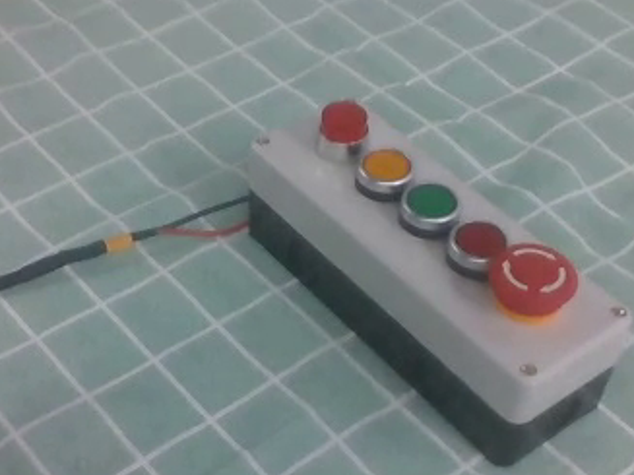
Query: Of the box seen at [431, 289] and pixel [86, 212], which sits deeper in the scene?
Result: I think pixel [86, 212].
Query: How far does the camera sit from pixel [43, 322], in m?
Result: Looks like 0.59 metres.
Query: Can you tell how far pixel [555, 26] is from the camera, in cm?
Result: It's 81 centimetres away.
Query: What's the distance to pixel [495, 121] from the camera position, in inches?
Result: Estimated at 29 inches.
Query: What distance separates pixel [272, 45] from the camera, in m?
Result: That's 0.78 metres.
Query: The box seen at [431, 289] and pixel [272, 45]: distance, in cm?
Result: That's roughly 30 centimetres.
